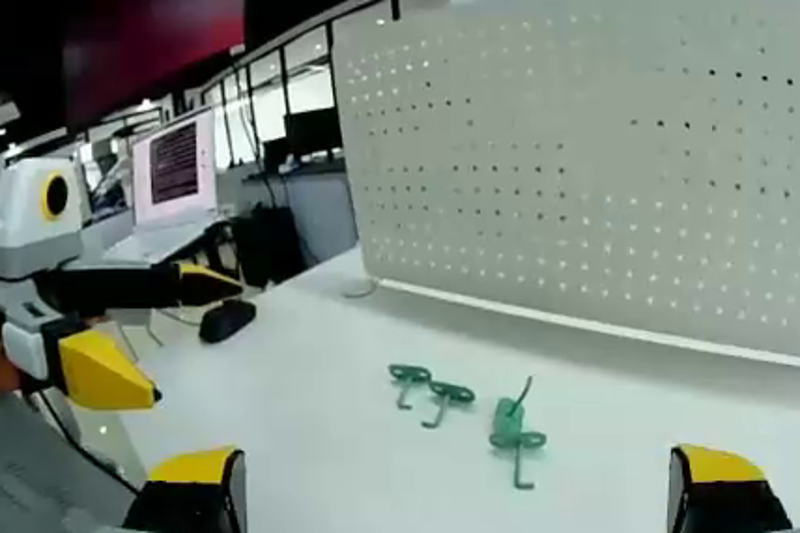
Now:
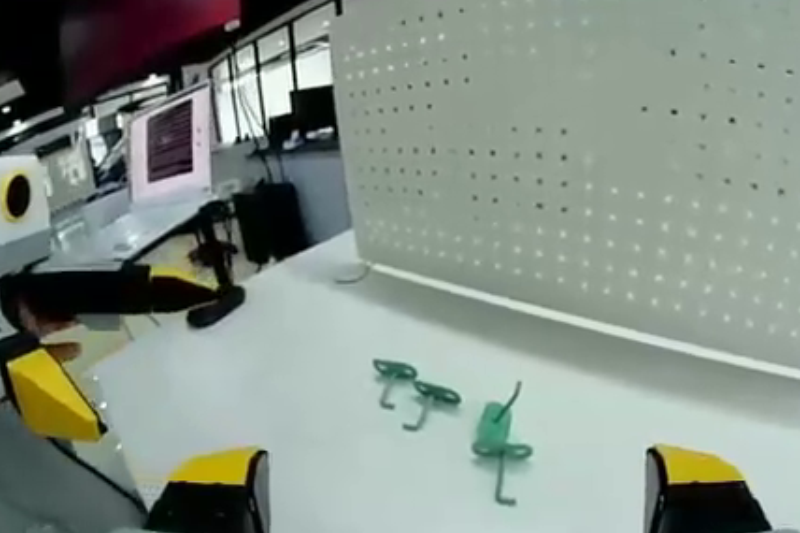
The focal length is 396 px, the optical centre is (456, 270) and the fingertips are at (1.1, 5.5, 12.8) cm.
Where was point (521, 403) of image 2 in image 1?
[532, 397]
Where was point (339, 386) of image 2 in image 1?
[354, 390]
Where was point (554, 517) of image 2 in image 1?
[569, 505]
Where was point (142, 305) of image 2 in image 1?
[171, 300]
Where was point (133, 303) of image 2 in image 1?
[162, 299]
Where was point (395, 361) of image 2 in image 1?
[410, 366]
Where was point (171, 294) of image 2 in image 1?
[200, 290]
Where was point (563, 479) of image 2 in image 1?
[579, 468]
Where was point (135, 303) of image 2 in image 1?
[164, 299]
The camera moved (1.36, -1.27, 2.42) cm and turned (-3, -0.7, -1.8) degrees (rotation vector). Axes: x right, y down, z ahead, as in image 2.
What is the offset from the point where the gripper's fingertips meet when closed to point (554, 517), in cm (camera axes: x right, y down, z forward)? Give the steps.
Match in image 1: (569, 505)
Lens distortion: too large to triangulate
Estimated depth ≈ 21.9 cm
Right of the camera ≈ 6.4 cm
Down from the camera ≈ 16.3 cm
Offset = (right, down, depth) - fingertips = (6.4, 16.3, 21.9) - (1.1, 5.5, 12.8) = (5.3, 10.8, 9.1) cm
Between the fingers? no
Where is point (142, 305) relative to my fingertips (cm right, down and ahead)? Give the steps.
Match in image 1: (171, 300)
Lens distortion: too large to triangulate
Estimated depth ≈ 18.6 cm
Right of the camera ≈ -19.3 cm
Down from the camera ≈ 2.2 cm
Offset = (right, down, depth) - fingertips = (-19.3, 2.2, 18.6) - (1.1, 5.5, 12.8) = (-20.4, -3.3, 5.8) cm
Between the fingers? no
